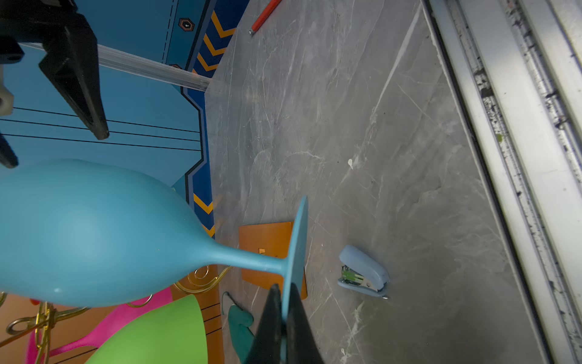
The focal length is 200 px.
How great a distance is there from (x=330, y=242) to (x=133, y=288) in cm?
25.3

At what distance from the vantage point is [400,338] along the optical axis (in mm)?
229

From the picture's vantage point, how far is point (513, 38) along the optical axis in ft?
0.54

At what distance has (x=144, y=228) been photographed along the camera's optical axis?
10.5cm

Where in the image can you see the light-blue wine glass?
(95, 233)

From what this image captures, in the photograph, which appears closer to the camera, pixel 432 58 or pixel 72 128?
pixel 432 58

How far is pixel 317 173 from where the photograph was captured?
12.98 inches

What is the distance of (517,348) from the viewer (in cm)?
16.1

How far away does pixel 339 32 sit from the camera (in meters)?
0.30

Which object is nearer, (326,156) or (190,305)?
(190,305)

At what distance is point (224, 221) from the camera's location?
2.108 feet

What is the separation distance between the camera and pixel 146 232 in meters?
0.10

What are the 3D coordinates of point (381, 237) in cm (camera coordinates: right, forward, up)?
(11.8, 24.6, -6.7)

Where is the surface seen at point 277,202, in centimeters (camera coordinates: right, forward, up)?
(-1.3, 41.6, -4.6)

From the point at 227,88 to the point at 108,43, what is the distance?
40.8 cm

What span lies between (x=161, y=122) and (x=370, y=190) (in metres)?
0.77

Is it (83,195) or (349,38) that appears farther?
(349,38)

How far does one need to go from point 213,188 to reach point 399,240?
2.041ft
